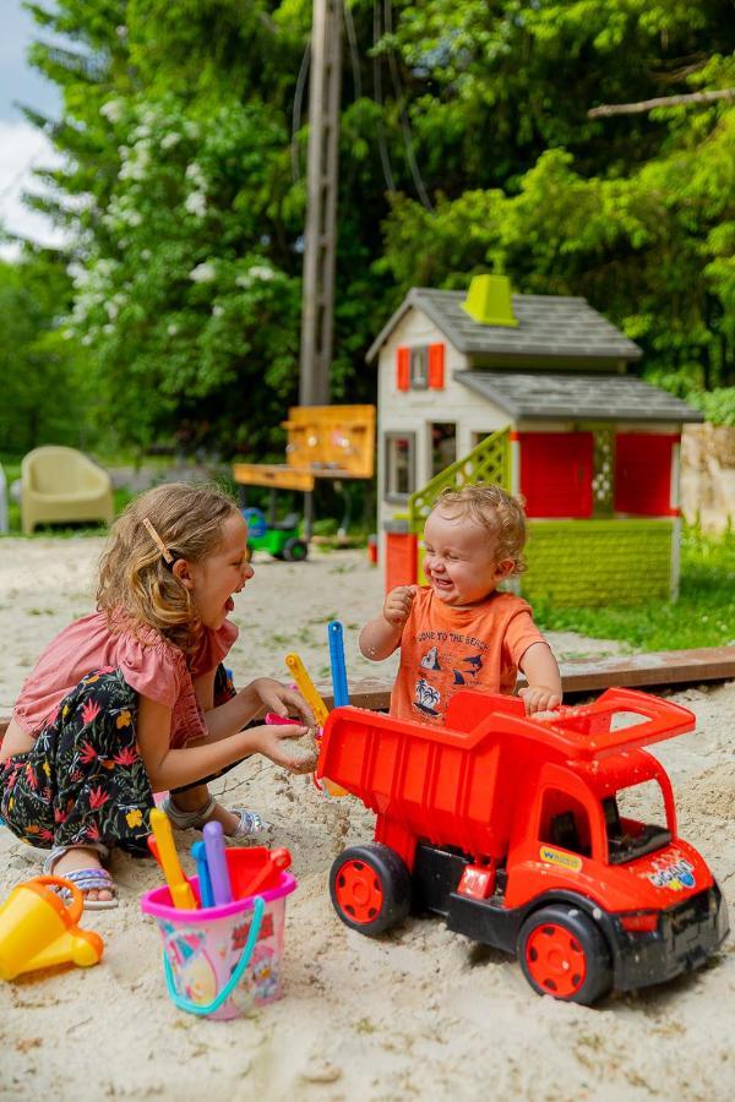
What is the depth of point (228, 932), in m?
1.759
